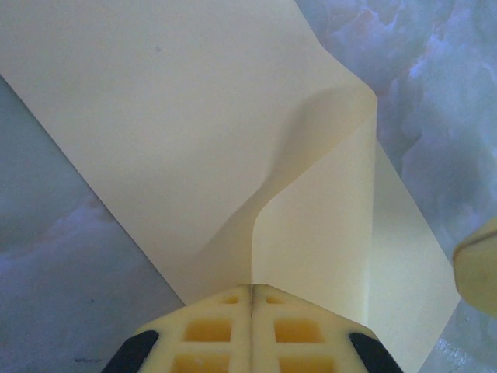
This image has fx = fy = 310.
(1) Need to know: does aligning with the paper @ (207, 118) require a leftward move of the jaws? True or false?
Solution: True.
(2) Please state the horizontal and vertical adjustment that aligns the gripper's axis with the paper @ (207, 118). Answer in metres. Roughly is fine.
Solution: Left: 0.01 m, then up: 0.04 m.
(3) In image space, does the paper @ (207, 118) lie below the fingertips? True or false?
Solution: False.
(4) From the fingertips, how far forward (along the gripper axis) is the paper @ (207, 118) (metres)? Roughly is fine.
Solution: 0.03 m.
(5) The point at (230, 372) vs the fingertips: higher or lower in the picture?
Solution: Lower.
